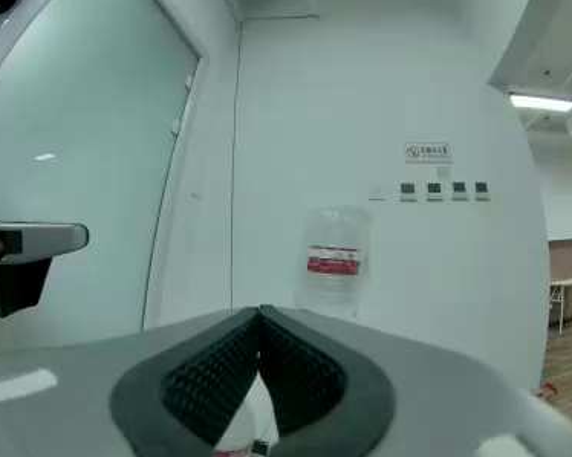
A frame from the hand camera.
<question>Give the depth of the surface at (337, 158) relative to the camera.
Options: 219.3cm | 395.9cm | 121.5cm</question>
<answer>121.5cm</answer>
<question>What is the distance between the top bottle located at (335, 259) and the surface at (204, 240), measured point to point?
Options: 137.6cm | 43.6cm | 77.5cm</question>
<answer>77.5cm</answer>
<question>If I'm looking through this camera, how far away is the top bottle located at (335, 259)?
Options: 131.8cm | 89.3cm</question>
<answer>89.3cm</answer>
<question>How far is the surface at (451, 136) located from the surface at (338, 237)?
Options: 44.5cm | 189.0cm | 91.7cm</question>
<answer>91.7cm</answer>
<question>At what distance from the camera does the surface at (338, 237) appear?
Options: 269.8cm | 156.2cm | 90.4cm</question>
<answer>90.4cm</answer>
